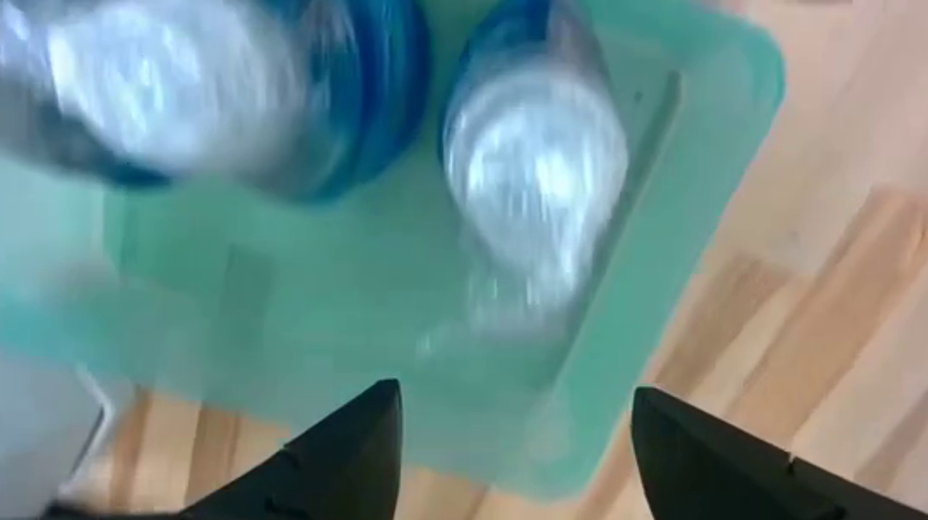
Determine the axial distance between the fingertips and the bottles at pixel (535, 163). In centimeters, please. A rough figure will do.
About 2 cm

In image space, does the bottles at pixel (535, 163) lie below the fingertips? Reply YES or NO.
NO

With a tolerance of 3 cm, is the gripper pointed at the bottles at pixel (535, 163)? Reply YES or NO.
NO

